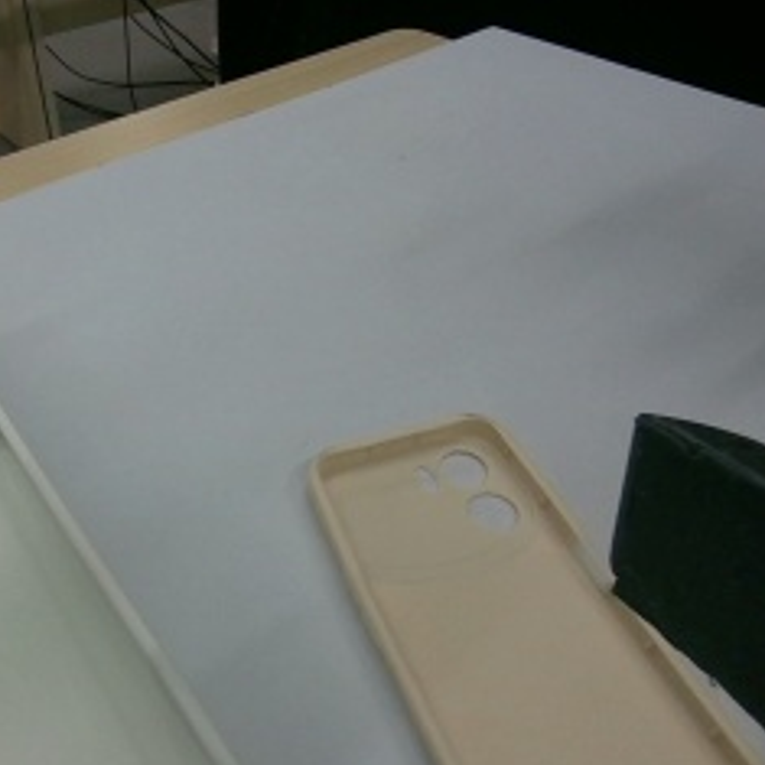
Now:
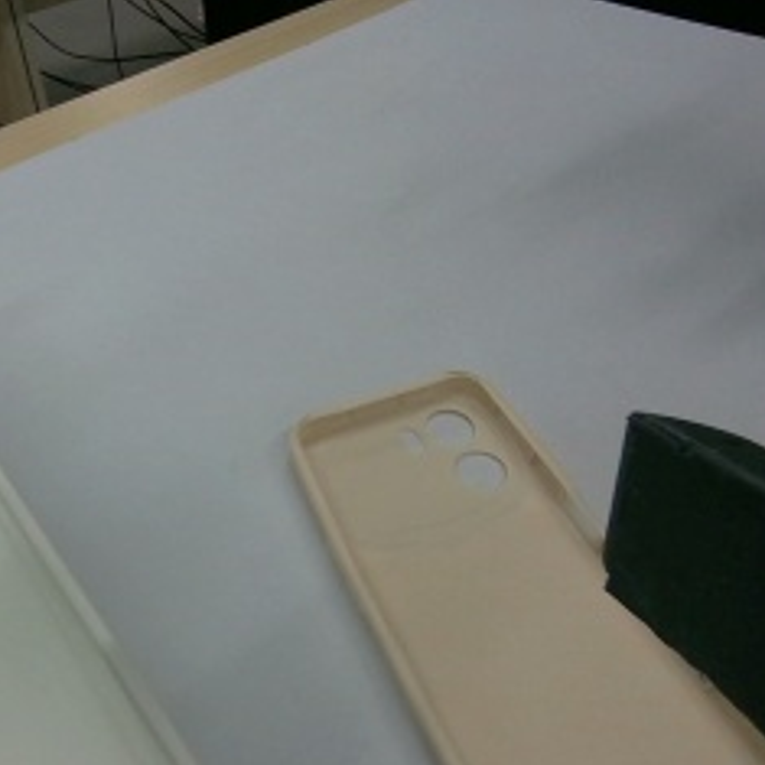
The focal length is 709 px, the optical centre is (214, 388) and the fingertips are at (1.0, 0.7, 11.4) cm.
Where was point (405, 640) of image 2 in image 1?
[416, 671]
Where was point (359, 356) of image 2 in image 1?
[376, 394]
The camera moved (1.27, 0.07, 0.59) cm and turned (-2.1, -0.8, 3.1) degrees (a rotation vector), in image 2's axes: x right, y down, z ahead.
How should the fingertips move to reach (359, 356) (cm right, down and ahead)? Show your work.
In image 1: (376, 394)
Lens distortion: small
Corrected for the turn = (376, 394) rotated by (2.1, 0.8, -3.1) degrees = (386, 359)
Parallax in x = 386 - 359 = 27 px
Pixels from centre = 386 - 214 = 172 px
Depth = (focal length × move right - pixels from centre × move ahead) / parallax = (709 × 1.27 - 172 × 0.59) / 27 = (900.43 - 101.48) / 27 = 798.95 / 27 = 29.6 cm
Right of the camera = (x - centre x) × depth / focal length = (359 - 214) × 29.6 / 709 = 6.1 cm
Down from the camera = (y - centre y) × depth / focal length = (356 - 388) × 29.6 / 709 = -1.3 cm
Offset = (right, down, depth) - fingertips = (6.1, -1.3, 29.6) - (1.0, 0.7, 11.4) = (5.1, -2.0, 18.2) cm
If I closed now, would that point be between the fingertips? no
